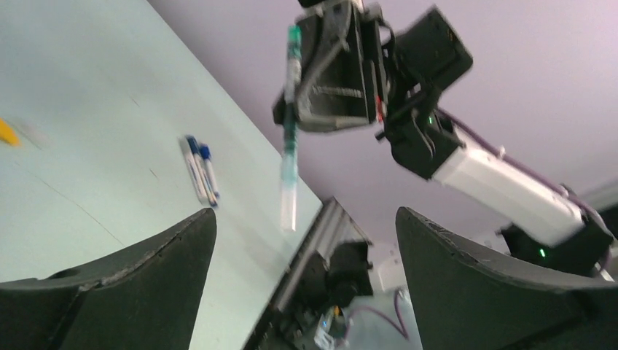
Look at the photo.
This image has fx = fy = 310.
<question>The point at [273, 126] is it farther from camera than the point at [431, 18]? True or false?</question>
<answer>true</answer>
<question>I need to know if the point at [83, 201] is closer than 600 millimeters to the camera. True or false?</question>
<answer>true</answer>
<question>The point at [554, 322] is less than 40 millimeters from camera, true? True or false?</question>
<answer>false</answer>
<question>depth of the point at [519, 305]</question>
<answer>61 millimeters from the camera.</answer>
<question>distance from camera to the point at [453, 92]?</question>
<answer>Somewhere near 654 millimeters.</answer>
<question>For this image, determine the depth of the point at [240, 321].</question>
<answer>I'd estimate 446 millimeters.</answer>
